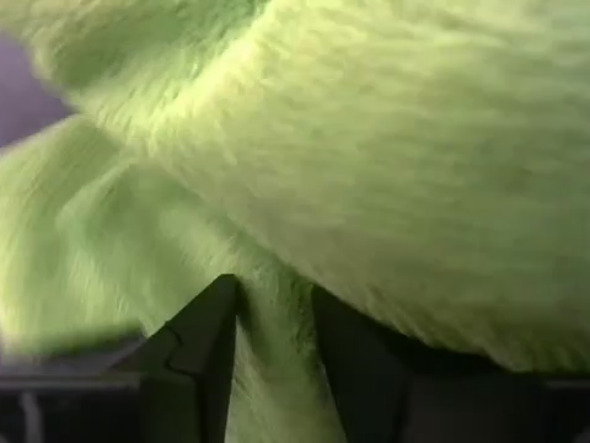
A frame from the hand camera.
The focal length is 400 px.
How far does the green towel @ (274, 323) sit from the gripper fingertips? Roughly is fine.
The gap is 1cm.

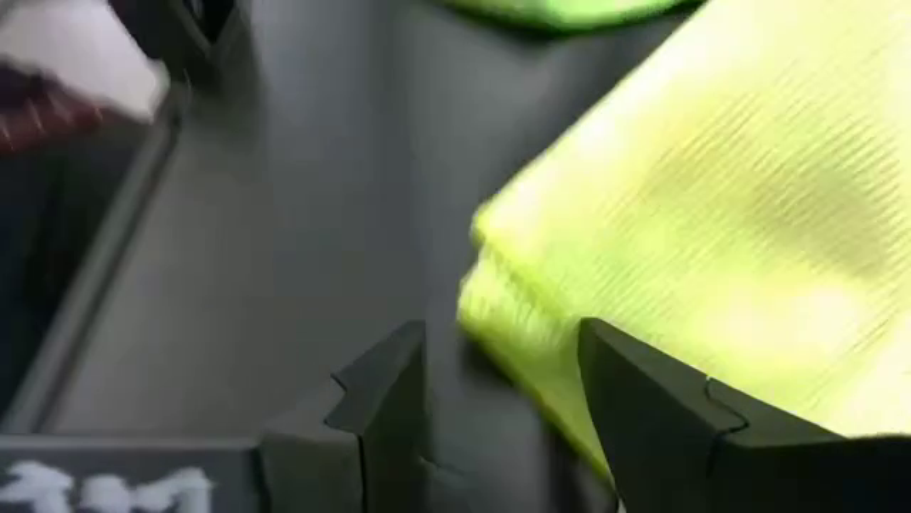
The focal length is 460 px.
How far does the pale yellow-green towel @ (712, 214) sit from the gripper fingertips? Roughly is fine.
The gap is 6cm.

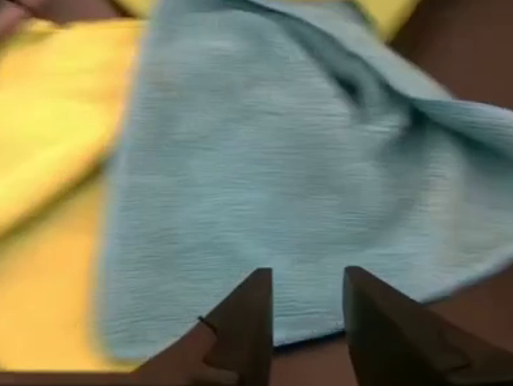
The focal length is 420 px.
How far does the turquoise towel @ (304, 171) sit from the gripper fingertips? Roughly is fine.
The gap is 12cm.

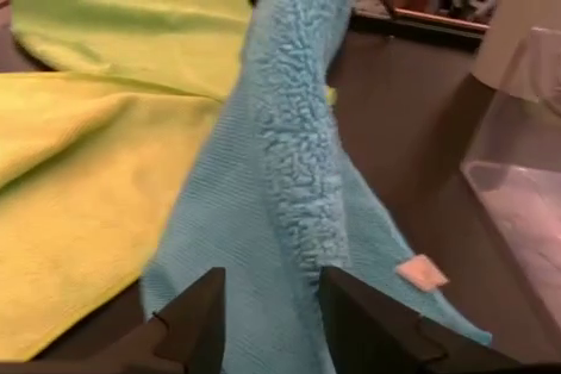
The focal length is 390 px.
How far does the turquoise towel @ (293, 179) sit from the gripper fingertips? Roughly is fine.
The gap is 3cm.

